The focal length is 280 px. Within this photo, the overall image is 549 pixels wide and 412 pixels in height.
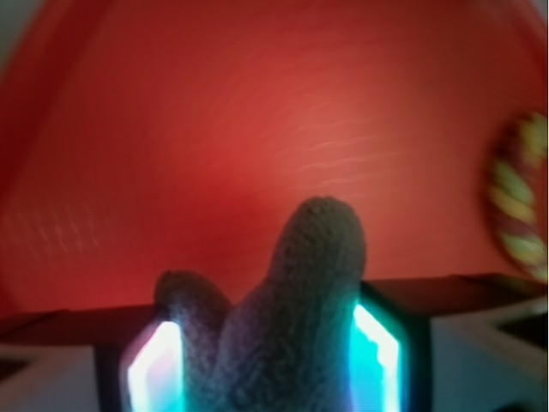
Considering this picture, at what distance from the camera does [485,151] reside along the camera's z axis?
0.479 feet

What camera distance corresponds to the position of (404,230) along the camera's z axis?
0.152 m

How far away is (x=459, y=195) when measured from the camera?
15.0 cm

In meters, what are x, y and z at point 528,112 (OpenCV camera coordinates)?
(0.150, -0.055, 0.141)

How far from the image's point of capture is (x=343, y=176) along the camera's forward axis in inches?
5.67

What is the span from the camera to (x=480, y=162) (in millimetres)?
147

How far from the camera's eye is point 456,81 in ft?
0.451

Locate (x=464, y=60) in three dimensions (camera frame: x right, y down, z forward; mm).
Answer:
(105, -77, 136)

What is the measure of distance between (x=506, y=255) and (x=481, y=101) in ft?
0.307

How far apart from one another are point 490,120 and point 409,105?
49mm

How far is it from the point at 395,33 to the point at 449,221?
0.338 ft

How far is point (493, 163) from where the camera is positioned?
0.485 feet

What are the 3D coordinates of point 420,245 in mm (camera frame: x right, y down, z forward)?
(89, 19, 154)

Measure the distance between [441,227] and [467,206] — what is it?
0.064 feet

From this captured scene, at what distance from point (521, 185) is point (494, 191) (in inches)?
0.65

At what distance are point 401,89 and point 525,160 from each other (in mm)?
86

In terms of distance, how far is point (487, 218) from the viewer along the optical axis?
0.155m

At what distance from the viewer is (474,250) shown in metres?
0.158
